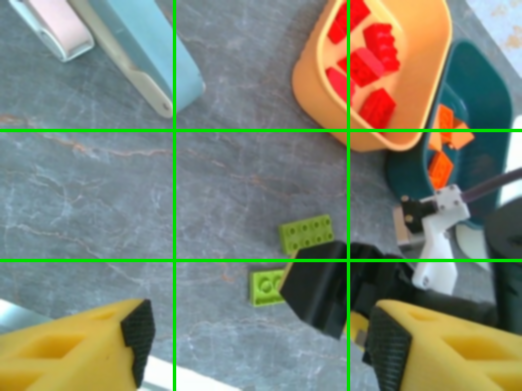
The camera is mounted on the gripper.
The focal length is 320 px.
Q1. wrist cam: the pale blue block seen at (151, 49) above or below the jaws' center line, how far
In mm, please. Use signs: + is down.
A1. -67

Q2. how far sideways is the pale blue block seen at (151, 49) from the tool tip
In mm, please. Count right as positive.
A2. -83

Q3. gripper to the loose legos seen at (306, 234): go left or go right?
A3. right

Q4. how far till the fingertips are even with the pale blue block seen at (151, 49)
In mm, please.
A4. 192

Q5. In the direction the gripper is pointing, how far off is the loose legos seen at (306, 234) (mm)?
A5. 223

